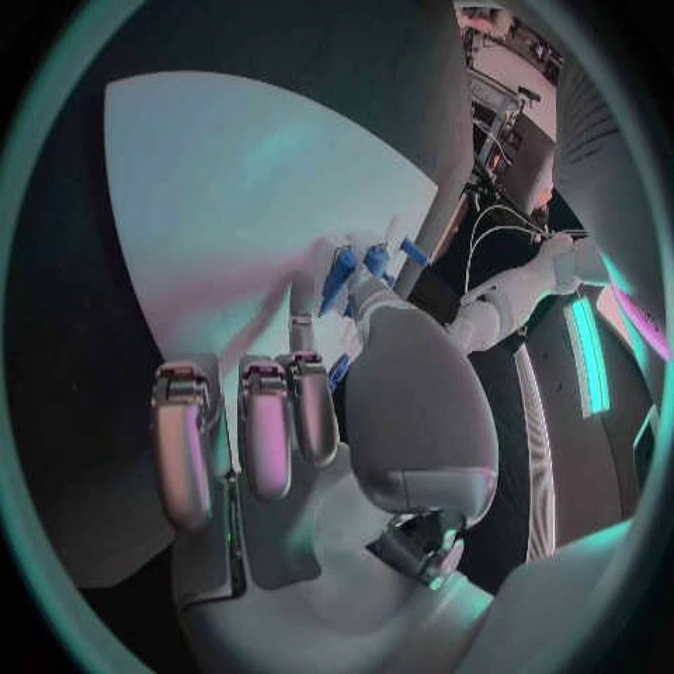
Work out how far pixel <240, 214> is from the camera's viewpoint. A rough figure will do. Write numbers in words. Three inches
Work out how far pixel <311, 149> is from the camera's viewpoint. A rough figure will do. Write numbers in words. Three inches
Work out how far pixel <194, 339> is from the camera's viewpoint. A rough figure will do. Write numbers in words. Three inches
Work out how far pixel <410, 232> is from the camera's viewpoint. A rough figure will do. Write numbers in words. Eleven inches
